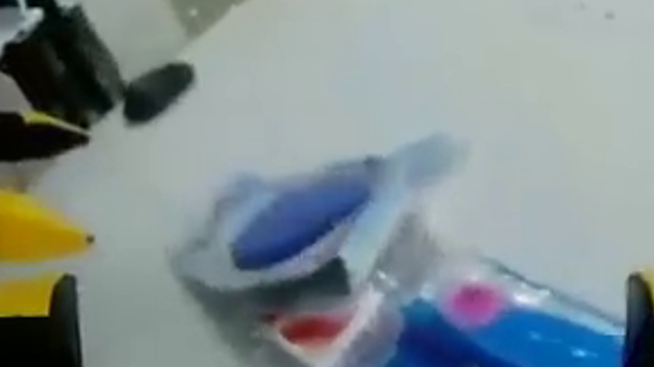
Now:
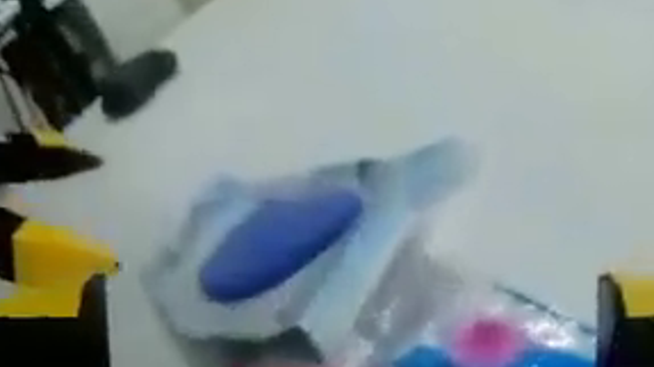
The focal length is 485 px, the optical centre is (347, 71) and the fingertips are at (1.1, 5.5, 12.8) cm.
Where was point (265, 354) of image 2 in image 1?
[288, 314]
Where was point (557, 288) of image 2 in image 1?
[535, 264]
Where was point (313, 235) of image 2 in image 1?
[326, 217]
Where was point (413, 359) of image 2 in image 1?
[412, 312]
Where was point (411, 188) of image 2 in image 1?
[408, 176]
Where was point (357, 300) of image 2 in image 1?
[365, 267]
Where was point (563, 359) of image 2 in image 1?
[536, 316]
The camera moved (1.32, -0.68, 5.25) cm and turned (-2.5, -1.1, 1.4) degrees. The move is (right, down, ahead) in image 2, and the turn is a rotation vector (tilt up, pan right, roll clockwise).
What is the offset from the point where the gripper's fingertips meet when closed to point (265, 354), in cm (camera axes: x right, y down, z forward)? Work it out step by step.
Same point in image 1: (288, 314)
Lens distortion: too large to triangulate
Depth by eye ~ 16.0 cm
Right of the camera ~ -3.1 cm
Down from the camera ~ 10.8 cm
Offset = (right, down, depth) - fingertips = (-3.1, 10.8, 16.0) - (1.1, 5.5, 12.8) = (-4.2, 5.3, 3.2) cm
Between the fingers? no
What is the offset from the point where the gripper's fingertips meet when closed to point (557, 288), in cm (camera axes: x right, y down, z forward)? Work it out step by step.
Same point in image 1: (535, 264)
Lens distortion: too large to triangulate
Depth by eye ~ 19.5 cm
Right of the camera ~ 9.8 cm
Down from the camera ~ 10.2 cm
Offset = (right, down, depth) - fingertips = (9.8, 10.2, 19.5) - (1.1, 5.5, 12.8) = (8.7, 4.7, 6.7) cm
Between the fingers? no
